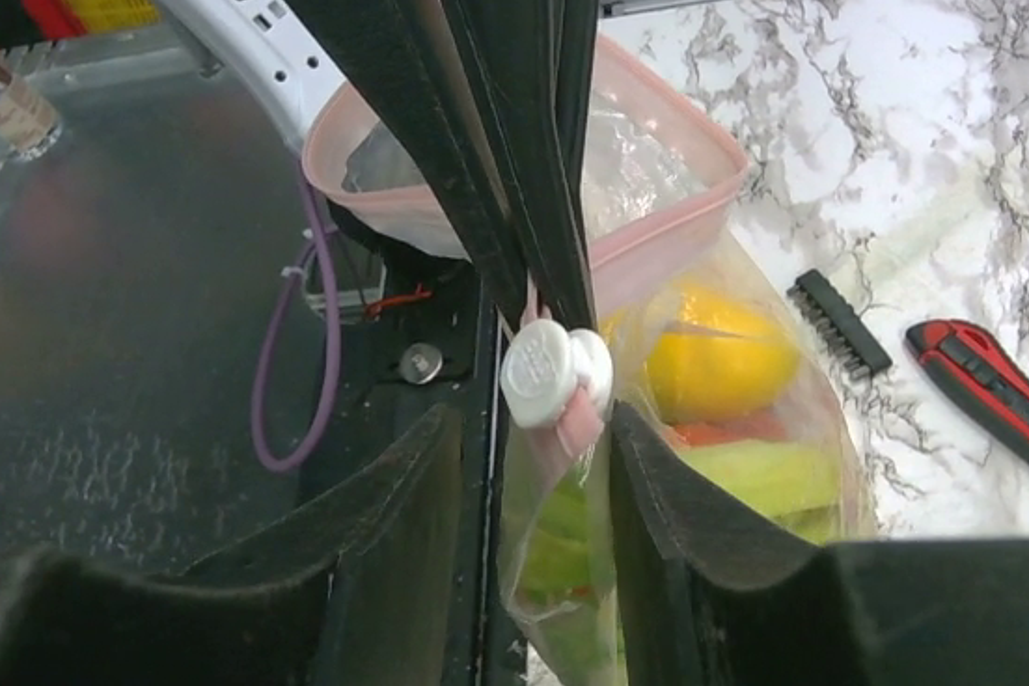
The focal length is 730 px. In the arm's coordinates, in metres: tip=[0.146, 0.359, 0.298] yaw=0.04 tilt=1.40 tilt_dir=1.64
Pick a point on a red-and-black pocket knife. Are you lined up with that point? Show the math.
Red-and-black pocket knife: pixel (964, 362)
Going straight down, the gripper lands at: (645, 621)
Error right in the picture ≈ 0.187 m
Error up in the picture ≈ 0.124 m
Picture right, in the arm's axes = (cos(yaw), sin(yaw)) = (cos(0.04), sin(0.04)) = (0.999, 0.040)
Picture up, in the arm's axes = (-sin(yaw), cos(yaw)) = (-0.040, 0.999)
Move = error right · picture right + error up · picture up = 0.187 · (0.999, 0.040) + 0.124 · (-0.040, 0.999) = (0.182, 0.131) m
Target = tip + move = (0.146, 0.359) + (0.182, 0.131) = (0.328, 0.490) m
Distance to move = √(0.182² + 0.131²) = 0.224 m
Lined up (within 0.02 m)? 0.224 ≥ 0.02, so no
